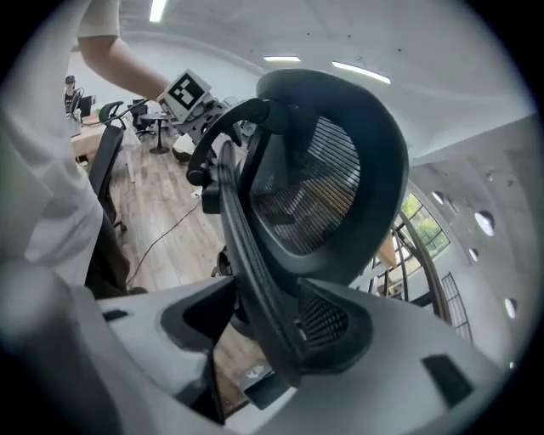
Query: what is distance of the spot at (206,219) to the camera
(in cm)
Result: 127.7 cm
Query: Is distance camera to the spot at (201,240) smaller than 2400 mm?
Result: yes
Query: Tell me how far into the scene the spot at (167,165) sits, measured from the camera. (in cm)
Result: 163.4 cm
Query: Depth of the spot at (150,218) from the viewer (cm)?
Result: 98.9 cm
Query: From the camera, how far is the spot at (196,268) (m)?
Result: 0.903 m
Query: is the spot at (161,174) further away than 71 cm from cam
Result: yes
